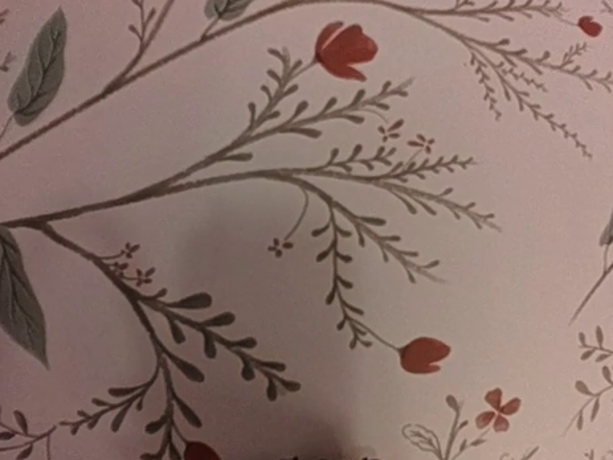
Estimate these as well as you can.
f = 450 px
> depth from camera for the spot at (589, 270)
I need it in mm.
about 105 millimeters
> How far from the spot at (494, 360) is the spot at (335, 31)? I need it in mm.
about 89 millimeters
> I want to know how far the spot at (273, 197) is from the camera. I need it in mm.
about 99 millimeters
